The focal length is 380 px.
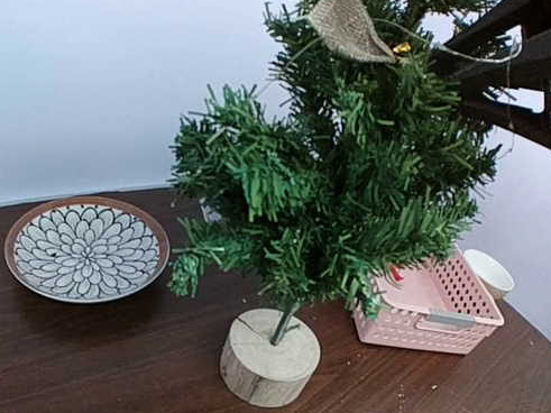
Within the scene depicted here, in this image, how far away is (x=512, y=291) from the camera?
709 millimetres

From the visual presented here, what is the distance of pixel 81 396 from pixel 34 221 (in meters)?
0.251

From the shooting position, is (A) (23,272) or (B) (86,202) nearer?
(A) (23,272)

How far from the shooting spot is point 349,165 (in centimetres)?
18.7

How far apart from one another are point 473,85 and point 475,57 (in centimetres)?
1.8

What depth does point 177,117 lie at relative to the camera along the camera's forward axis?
63.4 cm

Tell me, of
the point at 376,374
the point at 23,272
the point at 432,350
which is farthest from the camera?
the point at 432,350

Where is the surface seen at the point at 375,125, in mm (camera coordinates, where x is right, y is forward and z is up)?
(49, 180, 41)

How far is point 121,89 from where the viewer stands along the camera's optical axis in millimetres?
544

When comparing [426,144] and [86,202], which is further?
[86,202]

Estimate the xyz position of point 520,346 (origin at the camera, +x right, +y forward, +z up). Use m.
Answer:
(0.440, 0.544, -0.238)

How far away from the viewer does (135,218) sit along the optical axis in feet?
1.629

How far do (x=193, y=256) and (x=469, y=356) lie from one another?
1.577 feet

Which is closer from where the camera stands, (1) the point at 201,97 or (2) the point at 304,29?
(2) the point at 304,29

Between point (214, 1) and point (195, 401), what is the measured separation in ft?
1.880

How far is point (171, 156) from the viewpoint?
2.187 feet

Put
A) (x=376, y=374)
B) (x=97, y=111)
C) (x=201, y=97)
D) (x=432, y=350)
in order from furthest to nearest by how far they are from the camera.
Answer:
1. (x=201, y=97)
2. (x=97, y=111)
3. (x=432, y=350)
4. (x=376, y=374)

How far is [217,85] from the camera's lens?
2.124 ft

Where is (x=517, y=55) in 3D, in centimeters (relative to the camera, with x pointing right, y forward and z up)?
(10.7, 13.6, 6.9)

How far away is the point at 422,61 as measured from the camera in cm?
16.9

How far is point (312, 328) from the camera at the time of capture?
45.4 cm

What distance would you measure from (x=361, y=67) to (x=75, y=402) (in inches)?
13.62

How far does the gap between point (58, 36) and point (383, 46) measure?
1.557 ft
